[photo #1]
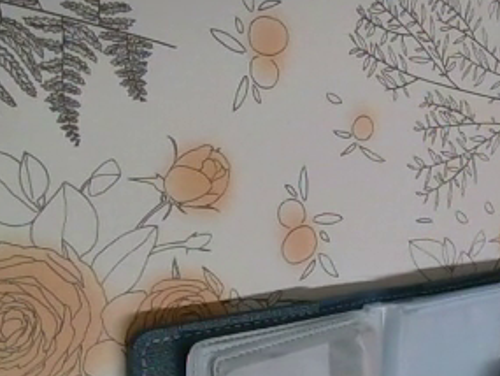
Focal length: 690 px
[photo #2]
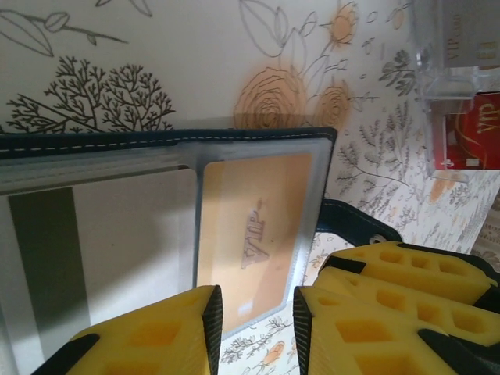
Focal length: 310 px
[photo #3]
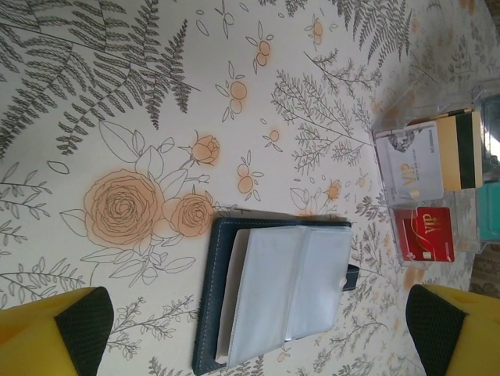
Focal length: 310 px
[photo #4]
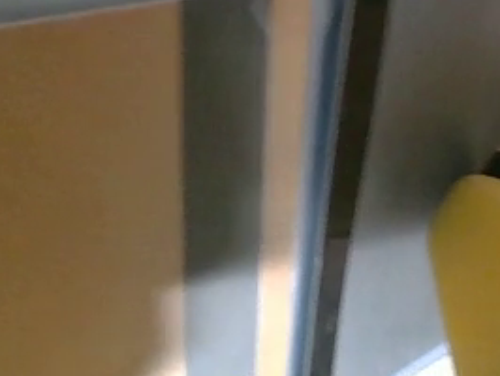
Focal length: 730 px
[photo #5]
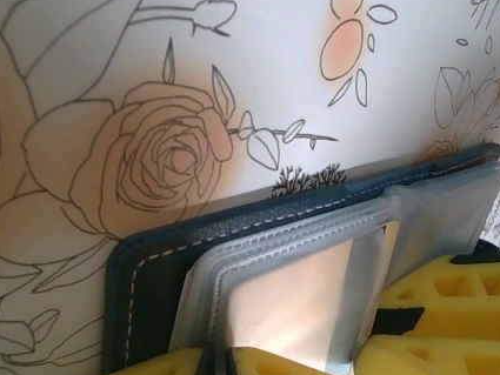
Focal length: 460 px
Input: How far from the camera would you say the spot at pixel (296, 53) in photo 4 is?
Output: 0.098 metres.
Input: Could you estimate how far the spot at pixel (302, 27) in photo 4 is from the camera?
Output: 0.097 metres.
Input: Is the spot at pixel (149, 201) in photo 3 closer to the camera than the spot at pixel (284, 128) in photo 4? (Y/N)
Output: N.
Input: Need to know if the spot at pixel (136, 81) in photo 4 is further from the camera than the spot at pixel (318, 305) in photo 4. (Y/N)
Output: N.
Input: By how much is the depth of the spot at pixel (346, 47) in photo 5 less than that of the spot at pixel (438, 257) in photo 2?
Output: 0.044 metres.
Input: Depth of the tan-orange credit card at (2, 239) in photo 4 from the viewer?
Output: 0.083 metres.
